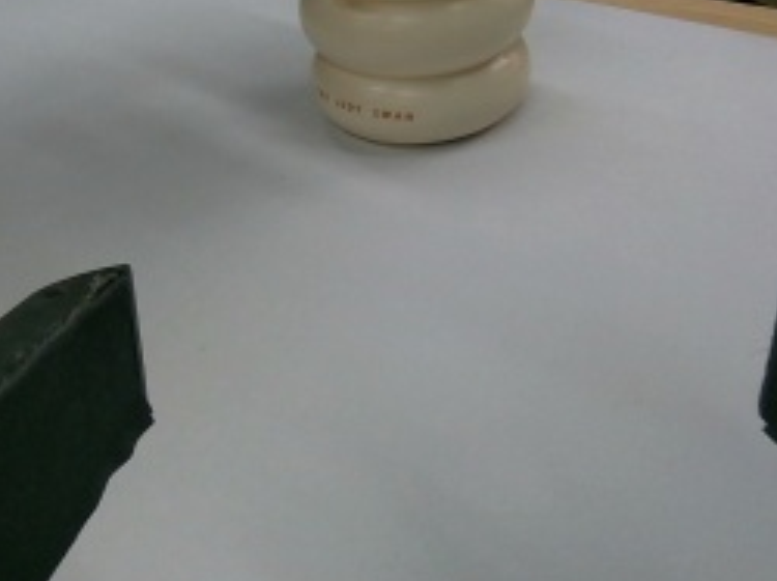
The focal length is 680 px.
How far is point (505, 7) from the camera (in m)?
0.270
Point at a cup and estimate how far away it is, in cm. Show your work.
Pixel: (418, 17)
Edge pixels: (299, 10), (529, 10)
Size in the image = 529 - 299 = 230 px
Actual size ~ 9.6 cm
Distance = focal length * actual size / size in the image = 680 * 9.6 / 230 = 28.4 cm
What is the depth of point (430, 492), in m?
0.174
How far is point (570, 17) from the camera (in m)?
0.400
